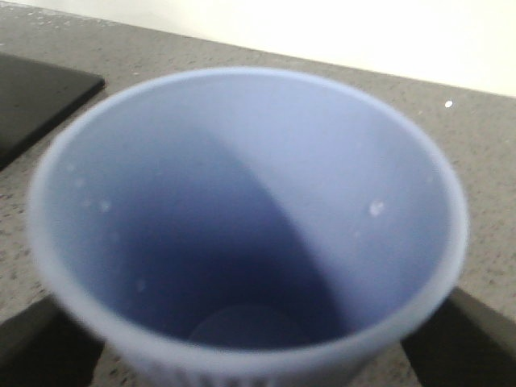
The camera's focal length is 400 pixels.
[request] What is the lateral distance, with direction, from the gripper tips to the pale blue cup, in inches?
[reply] left by 0.3
